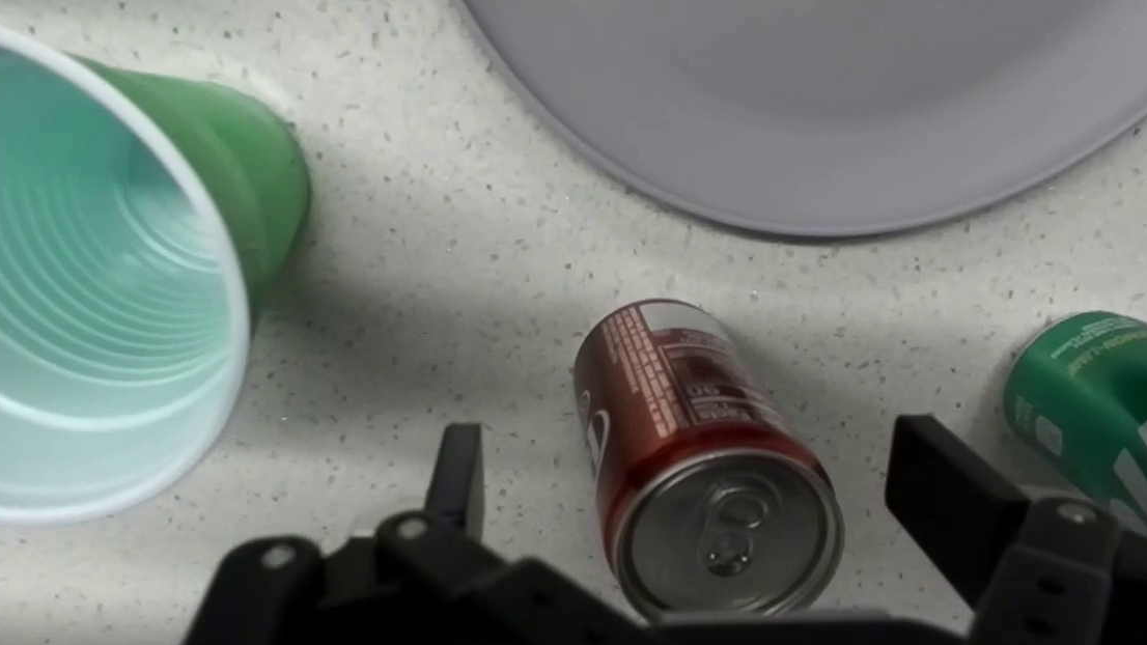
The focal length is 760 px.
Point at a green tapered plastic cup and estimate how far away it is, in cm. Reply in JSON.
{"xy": [236, 172], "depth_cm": 15.2}
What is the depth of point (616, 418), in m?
0.205
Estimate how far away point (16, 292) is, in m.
0.181
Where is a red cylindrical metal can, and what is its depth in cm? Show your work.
Position in the image: (682, 405)
Opposite edges: (595, 479), (797, 439)
Span in pixels = sqrt((797 - 595)^2 + (479 - 439)^2) = 206 px
Actual span: about 5.1 cm
Depth = focal length * actual span / span in pixels = 760 * 5.1 / 206 = 18.8 cm
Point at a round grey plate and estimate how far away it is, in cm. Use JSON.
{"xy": [806, 124], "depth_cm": 23.8}
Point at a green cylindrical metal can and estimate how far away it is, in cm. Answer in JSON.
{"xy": [1107, 394], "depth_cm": 24.0}
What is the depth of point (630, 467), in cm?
18.4
